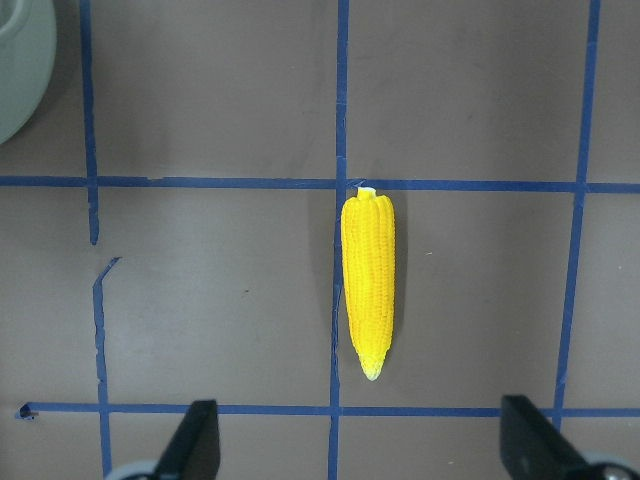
For this photo, is point x=471, y=401 or the corn @ x=369, y=285 closer to the camera? Reply in plain English.
=> The corn @ x=369, y=285 is closest.
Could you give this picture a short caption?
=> Toy corn on a blue-taped grid
Depth estimate for point x=292, y=329, please. Roughly is fine. Reply in plain English.
=> It's 19 inches away.
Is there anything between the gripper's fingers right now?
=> No, the gripper is open and isn't holding or touching anything.
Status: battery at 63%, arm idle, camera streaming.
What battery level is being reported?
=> 63%
Does point x=370, y=318 sit beyond the 20 inches mark from the camera?
=> No.
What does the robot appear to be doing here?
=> It seems to be positioned above a taped surface, possibly about to pick up an item lying there.
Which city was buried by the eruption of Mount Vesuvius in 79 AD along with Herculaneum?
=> Pompeii was buried by that eruption.
